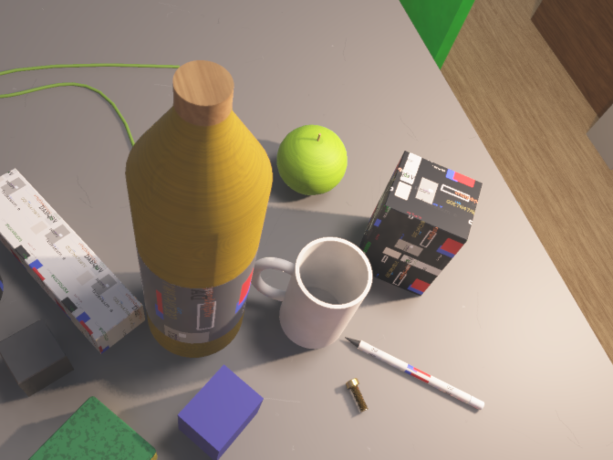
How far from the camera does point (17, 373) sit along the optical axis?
1.578 feet

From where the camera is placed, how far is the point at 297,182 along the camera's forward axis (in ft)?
2.02

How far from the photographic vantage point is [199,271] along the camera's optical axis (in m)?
0.39

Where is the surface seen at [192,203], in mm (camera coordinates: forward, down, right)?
(339, -14, -63)

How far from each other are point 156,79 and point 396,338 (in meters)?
0.40

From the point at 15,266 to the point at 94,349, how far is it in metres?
0.11

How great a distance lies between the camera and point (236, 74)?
2.375ft

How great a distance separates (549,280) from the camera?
0.66 metres

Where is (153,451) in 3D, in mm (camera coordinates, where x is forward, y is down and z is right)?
(476, 173, -119)

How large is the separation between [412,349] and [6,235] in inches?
15.21

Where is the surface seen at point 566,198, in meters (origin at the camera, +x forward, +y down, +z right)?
(1.956, -0.104, 0.860)

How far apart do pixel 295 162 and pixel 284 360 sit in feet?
0.64

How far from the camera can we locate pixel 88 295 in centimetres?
52.3

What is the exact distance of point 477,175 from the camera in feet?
2.33

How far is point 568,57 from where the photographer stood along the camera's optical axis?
223.7 cm

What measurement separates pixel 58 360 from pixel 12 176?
0.19 m

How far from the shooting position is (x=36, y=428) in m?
0.50

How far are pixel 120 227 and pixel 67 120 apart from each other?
143mm
